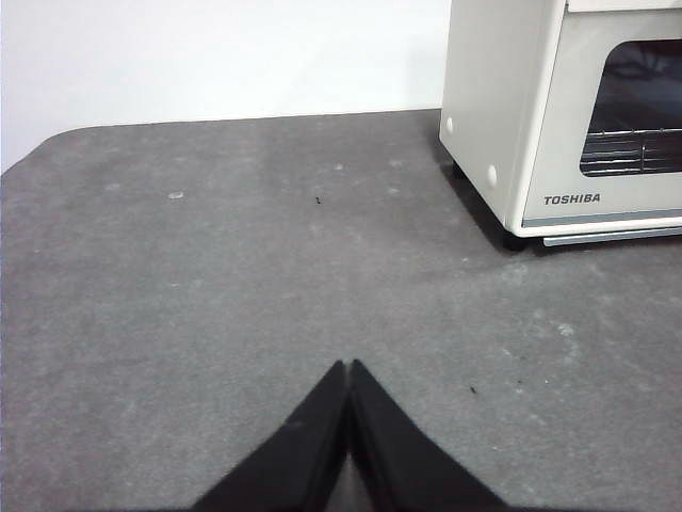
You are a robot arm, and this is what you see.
**Compute the distance along the gripper's forward axis from the finger tips to the cream TOSHIBA oven. I need it in centimeters.**
21.8

**Which one, up or down in the camera frame, makes the tool point straight at the cream TOSHIBA oven?**
up

**Does reaching the cream TOSHIBA oven mean moving the hand left or right?**
right

